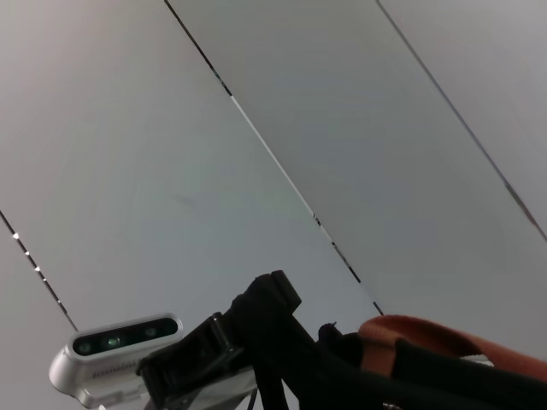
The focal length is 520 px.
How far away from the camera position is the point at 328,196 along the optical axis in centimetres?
81.2

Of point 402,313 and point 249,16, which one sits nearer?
point 249,16

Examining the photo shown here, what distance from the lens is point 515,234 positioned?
0.539m

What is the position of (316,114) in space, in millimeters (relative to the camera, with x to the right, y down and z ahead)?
(51, -127, 719)

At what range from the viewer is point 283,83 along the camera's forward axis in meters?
0.744

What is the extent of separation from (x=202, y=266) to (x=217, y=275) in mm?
28

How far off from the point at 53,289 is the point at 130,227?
0.137 m

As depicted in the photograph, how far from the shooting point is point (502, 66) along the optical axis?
448mm

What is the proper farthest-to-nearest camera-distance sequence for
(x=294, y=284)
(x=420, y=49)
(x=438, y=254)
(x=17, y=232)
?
(x=294, y=284) > (x=17, y=232) > (x=438, y=254) > (x=420, y=49)

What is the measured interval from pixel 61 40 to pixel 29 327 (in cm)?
43.9

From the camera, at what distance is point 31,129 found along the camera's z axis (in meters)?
0.785

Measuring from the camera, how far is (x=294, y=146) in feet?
2.670

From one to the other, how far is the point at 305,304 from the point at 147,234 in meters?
0.277

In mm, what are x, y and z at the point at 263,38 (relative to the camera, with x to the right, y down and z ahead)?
(-22, -232, 721)

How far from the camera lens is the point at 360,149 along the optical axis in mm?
680

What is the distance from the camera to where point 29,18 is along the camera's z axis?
31.88 inches

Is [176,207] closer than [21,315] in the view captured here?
No

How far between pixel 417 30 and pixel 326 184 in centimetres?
33.1

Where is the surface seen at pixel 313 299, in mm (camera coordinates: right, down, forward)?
(55, 154, 852)

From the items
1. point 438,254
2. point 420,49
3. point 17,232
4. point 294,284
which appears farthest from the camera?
point 294,284

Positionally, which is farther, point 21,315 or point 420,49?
point 21,315

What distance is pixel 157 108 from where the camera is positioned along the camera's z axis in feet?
2.776

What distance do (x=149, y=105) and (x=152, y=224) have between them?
196 millimetres
